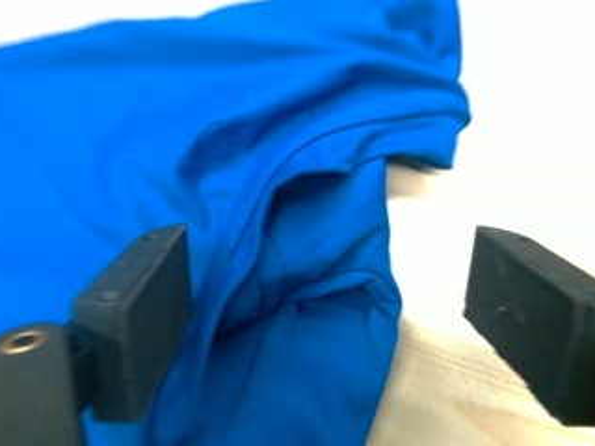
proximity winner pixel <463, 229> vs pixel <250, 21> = pixel <463, 229>
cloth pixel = <318, 270>
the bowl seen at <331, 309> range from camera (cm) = not in frame
